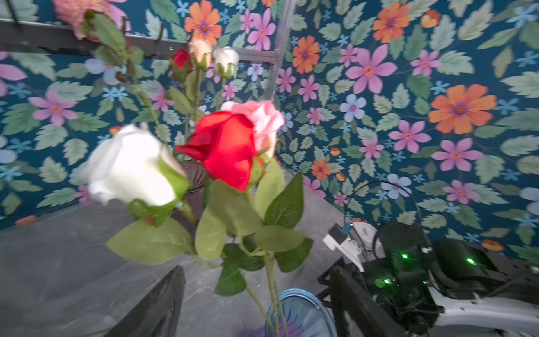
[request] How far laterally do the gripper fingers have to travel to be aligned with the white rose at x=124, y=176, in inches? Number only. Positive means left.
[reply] +3.2
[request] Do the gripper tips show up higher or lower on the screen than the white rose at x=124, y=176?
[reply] lower
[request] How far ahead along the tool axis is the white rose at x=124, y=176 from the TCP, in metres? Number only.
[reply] 0.036
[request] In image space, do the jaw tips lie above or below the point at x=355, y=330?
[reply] above
